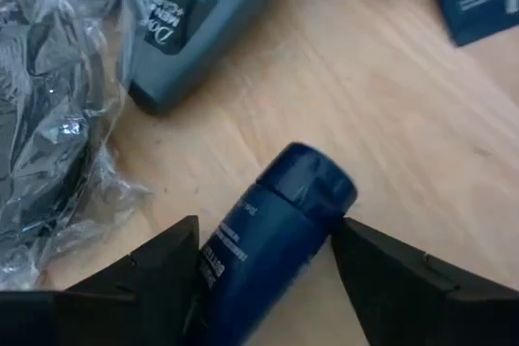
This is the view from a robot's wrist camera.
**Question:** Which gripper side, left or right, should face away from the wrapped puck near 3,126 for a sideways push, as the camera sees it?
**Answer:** right

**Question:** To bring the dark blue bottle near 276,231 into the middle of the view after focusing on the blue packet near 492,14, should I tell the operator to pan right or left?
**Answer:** left

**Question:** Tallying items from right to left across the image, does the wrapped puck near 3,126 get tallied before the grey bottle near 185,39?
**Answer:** no

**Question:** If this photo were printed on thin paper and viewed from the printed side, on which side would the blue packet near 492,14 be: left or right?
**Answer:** right

